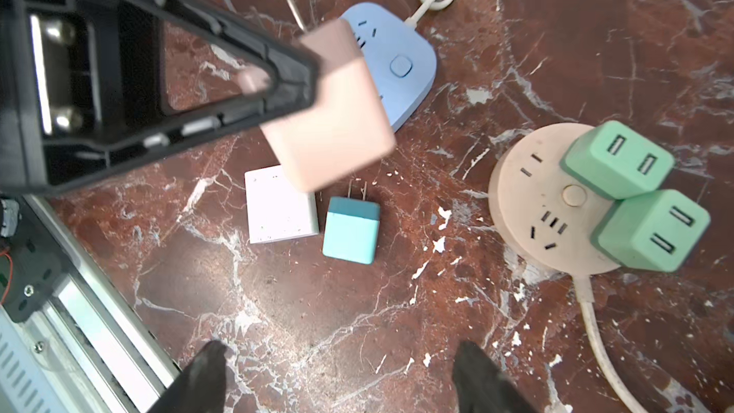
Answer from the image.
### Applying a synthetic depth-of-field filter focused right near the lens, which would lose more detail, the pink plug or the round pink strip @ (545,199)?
the round pink strip

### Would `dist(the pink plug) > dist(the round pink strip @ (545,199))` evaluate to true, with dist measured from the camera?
no

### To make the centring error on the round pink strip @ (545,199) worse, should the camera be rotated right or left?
left

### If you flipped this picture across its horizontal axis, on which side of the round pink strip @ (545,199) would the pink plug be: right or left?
left

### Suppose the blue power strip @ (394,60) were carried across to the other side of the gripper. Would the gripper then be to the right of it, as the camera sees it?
yes

